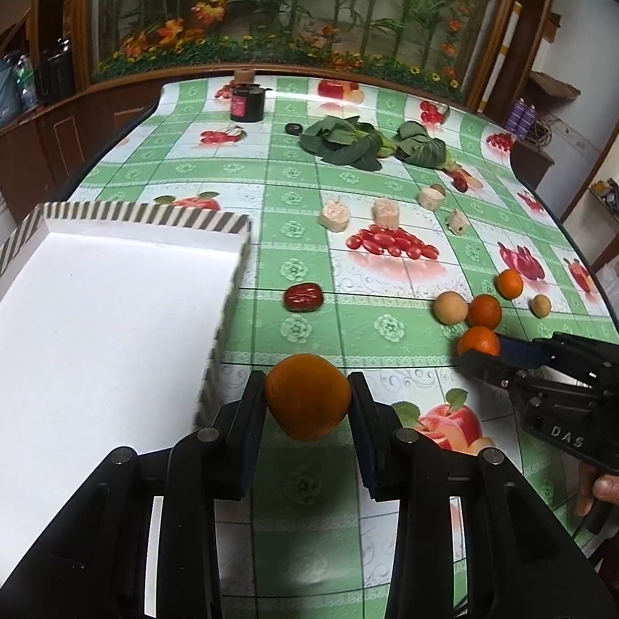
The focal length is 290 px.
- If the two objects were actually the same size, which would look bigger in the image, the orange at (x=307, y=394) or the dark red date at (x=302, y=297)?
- the orange
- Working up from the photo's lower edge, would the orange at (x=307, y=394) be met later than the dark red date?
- no
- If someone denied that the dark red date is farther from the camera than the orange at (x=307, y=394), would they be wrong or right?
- wrong
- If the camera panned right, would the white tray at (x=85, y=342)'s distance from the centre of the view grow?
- yes
